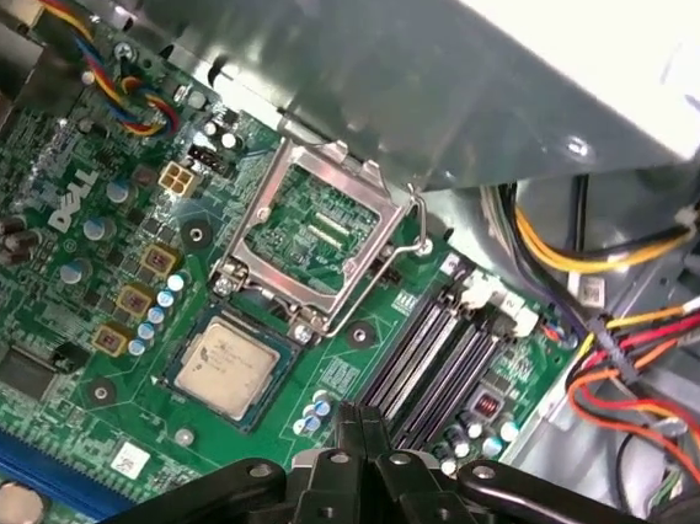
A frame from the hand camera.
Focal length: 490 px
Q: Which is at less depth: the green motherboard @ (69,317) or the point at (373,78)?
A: point at (373,78)
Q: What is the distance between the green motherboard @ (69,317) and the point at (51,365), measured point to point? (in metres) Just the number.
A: 0.020
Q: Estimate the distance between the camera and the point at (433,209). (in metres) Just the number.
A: 0.202
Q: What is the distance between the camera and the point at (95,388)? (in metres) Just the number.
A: 0.191
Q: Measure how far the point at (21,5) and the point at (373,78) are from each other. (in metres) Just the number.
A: 0.132
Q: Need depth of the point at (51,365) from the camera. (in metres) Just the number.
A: 0.188
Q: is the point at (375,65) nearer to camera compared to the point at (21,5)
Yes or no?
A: yes
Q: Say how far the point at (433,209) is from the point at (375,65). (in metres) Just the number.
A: 0.128
